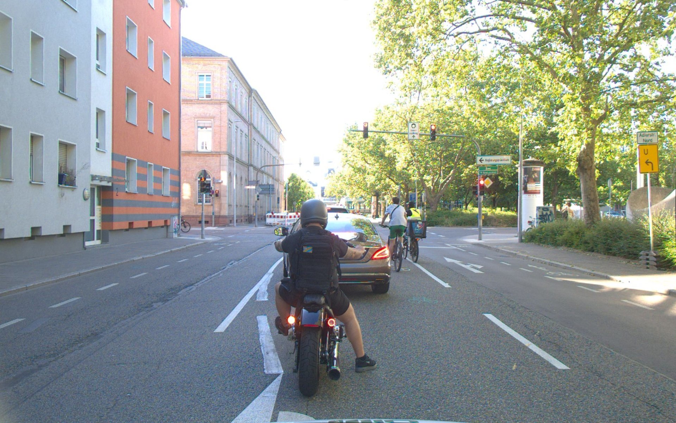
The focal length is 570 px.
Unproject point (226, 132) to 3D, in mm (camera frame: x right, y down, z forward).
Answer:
(-9936, -6113, 48087)

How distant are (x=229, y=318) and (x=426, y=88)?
17623mm

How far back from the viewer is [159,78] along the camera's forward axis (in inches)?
1085

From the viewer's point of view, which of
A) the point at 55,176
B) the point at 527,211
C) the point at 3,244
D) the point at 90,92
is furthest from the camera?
the point at 527,211

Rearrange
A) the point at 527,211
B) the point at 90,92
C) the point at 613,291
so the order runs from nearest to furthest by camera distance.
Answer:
the point at 613,291 < the point at 90,92 < the point at 527,211

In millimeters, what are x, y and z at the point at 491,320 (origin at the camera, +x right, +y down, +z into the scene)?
(2107, 1521, 8113)

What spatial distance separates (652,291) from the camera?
11531mm

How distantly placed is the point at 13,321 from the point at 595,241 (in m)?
17.5

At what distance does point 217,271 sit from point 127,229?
37.1 ft

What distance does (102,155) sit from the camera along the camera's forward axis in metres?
20.9

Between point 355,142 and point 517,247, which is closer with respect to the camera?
point 517,247

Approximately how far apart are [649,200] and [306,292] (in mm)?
17284

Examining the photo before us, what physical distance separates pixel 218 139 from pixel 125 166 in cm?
2548

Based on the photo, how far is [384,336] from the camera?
7003 millimetres

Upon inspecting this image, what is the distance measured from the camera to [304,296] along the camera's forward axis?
4865mm

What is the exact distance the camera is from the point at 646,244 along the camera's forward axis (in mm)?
15930

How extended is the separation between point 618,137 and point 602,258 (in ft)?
21.0

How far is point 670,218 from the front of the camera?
1555 cm

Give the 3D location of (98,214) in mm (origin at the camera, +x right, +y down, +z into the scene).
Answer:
(-9267, 245, 21473)

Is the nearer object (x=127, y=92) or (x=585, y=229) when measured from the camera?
(x=585, y=229)

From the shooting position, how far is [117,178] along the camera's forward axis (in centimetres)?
2211

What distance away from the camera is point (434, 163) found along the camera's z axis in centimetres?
5635

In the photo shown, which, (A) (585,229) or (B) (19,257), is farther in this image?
(A) (585,229)
